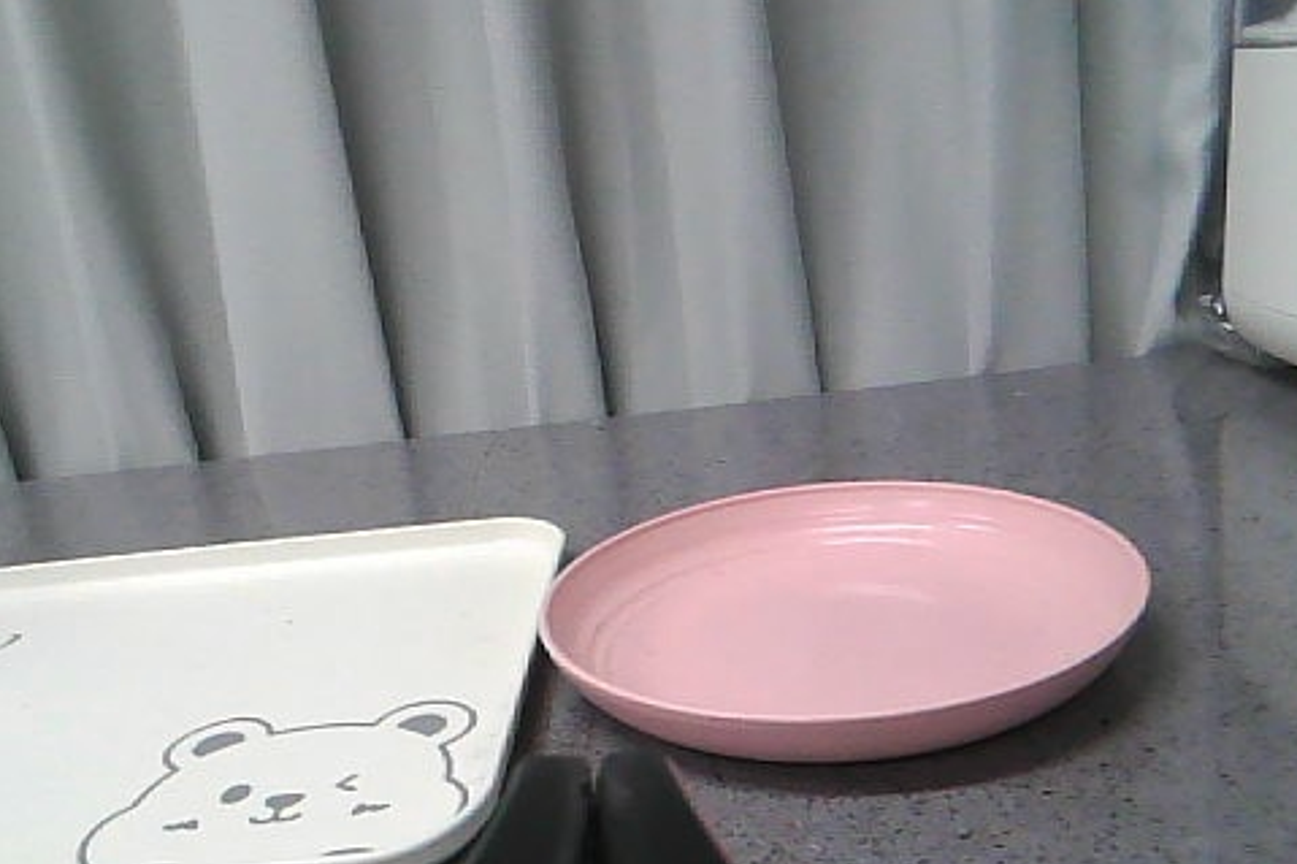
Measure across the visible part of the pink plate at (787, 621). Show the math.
Real size ≈ 18.7 cm
Opposite edges: (542, 621), (1135, 621)
Size in pixels = 1135 − 542 = 593 px
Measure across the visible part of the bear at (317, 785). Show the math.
Real size ≈ 10.3 cm
Opposite edges: (131, 803), (454, 773)
Size in pixels = √((454 − 131)² + (803 − 773)²) = 324 px
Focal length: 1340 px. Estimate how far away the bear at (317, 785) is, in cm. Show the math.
Distance from the camera = focal length × real size / size in pixels = 1340 × 10.3 / 324 = 42.6 cm
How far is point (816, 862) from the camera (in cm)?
34.8
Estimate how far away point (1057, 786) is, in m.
0.367
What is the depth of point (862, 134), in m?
0.765
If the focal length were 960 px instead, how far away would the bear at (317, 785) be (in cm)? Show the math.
Distance from the camera = focal length × real size / size in pixels = 960 × 10.3 / 324 = 30.5 cm
